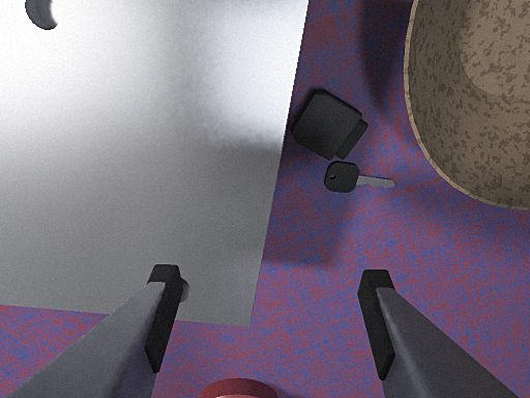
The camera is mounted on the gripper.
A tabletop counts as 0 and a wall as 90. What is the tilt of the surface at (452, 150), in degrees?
49 deg.
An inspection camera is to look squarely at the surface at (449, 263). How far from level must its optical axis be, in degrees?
90 deg.
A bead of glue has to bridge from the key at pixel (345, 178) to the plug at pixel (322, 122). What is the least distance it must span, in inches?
0.2 in.
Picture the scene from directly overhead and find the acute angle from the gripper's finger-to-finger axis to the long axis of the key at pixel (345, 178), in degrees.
9 deg.
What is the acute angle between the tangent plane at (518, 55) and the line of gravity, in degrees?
90 deg.
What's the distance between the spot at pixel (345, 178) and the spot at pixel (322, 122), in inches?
1.9 in.
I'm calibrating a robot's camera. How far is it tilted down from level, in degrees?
60 deg.
